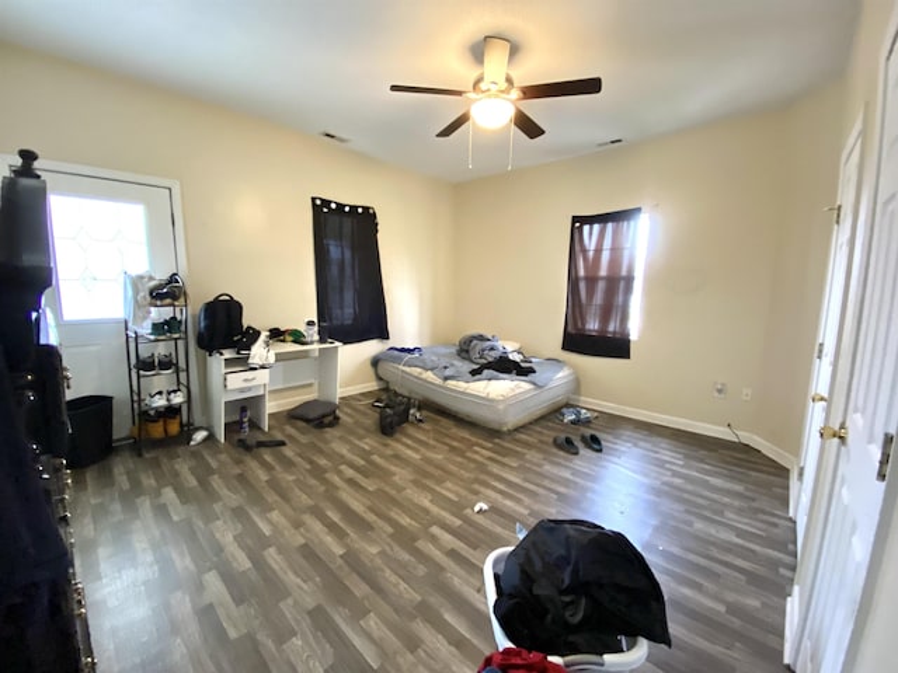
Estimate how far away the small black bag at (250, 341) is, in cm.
314.3
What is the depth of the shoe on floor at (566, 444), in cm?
316.7
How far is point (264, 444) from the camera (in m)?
3.020
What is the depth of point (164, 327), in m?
2.919
